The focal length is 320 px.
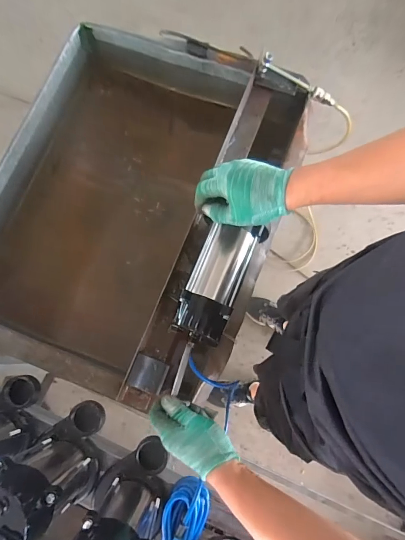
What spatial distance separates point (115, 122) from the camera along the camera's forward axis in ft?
2.894

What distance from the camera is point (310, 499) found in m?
1.033

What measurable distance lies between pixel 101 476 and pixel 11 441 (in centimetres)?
16.1

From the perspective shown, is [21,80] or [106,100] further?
[21,80]

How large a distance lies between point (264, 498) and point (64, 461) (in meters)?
0.306

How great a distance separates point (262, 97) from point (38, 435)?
0.799 m

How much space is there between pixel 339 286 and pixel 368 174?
136 mm

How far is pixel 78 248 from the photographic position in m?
0.787

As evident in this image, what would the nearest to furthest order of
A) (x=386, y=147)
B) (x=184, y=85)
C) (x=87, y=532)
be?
1. (x=87, y=532)
2. (x=386, y=147)
3. (x=184, y=85)

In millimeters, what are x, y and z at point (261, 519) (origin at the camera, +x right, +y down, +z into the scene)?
(67, 289, 345)

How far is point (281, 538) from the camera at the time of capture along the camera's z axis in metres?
0.329

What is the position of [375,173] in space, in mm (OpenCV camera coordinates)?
(197, -106, 400)

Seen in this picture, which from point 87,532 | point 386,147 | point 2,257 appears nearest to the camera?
point 87,532

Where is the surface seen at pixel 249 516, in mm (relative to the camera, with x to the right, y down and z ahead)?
(54, 288, 347)

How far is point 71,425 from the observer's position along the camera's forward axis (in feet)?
1.616

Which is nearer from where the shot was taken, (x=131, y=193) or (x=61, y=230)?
(x=61, y=230)

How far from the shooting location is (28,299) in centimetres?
73.4

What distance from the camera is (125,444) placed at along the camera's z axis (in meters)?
1.127

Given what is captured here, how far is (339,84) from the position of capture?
169.1 centimetres

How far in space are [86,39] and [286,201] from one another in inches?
27.11

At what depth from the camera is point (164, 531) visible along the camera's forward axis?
45.2cm

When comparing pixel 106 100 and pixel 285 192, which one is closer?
pixel 285 192

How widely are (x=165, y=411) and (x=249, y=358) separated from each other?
92.8 centimetres
